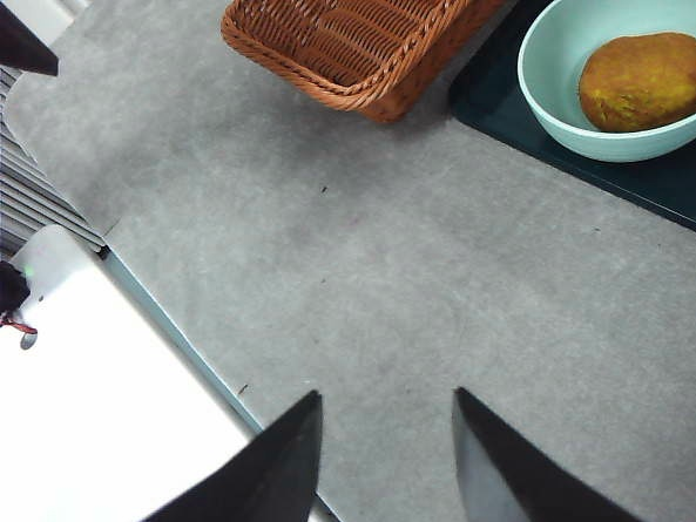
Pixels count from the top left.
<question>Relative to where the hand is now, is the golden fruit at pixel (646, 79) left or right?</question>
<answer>The answer is right.</answer>
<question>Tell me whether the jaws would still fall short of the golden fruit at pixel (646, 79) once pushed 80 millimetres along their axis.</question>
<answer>yes</answer>
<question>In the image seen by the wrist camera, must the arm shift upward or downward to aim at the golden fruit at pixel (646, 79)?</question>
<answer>It has to go up to point at the golden fruit at pixel (646, 79).</answer>
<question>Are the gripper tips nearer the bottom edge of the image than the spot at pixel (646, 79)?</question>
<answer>Yes.</answer>
